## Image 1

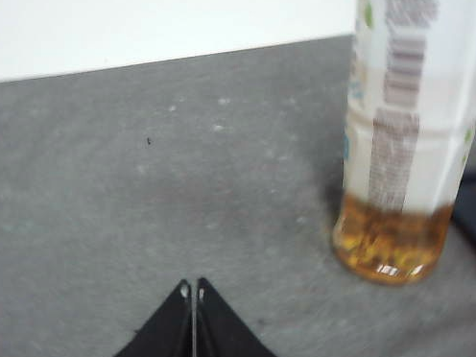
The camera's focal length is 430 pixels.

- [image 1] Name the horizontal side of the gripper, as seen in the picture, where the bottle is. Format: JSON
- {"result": "right"}
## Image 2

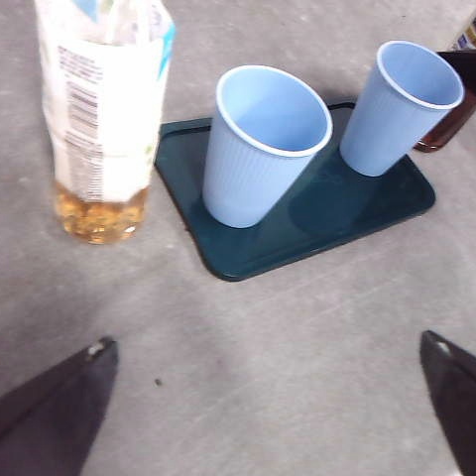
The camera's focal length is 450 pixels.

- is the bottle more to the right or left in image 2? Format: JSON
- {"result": "left"}
